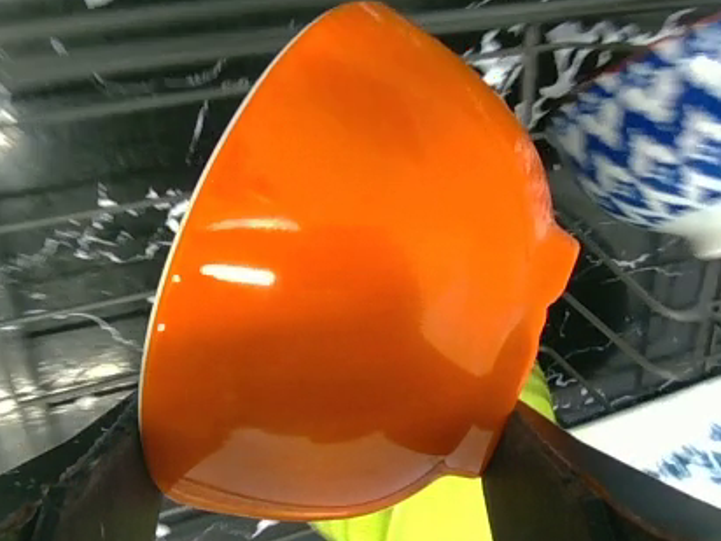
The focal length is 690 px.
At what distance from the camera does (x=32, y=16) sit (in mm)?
205

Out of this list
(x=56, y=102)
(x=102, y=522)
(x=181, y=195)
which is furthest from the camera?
(x=181, y=195)

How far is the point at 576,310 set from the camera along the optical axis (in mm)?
325

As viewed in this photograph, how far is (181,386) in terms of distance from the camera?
4.16 inches

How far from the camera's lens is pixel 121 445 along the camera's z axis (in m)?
0.104

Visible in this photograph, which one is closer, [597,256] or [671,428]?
[671,428]

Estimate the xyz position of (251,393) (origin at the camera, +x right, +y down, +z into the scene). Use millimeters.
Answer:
(-17, 19, 106)

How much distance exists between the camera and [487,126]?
0.393 feet

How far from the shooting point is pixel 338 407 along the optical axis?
0.109 m

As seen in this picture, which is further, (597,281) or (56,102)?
(597,281)

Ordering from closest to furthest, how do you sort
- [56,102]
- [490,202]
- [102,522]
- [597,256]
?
[102,522]
[490,202]
[56,102]
[597,256]

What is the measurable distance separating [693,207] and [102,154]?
0.611 ft

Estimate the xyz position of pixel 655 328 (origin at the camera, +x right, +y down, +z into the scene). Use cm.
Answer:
(14.8, 2.9, 34.8)

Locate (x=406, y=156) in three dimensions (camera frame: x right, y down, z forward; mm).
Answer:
(7, -18, 109)

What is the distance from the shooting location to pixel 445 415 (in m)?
0.116

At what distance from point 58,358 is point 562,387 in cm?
23.2

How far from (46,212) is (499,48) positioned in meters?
0.173

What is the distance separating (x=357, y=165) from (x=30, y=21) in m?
0.152

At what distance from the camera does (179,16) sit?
22.0 cm

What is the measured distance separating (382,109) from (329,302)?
0.032m

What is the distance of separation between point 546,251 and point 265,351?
2.07 inches

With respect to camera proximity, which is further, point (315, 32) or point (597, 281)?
point (597, 281)

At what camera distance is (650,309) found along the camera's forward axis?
34.2cm
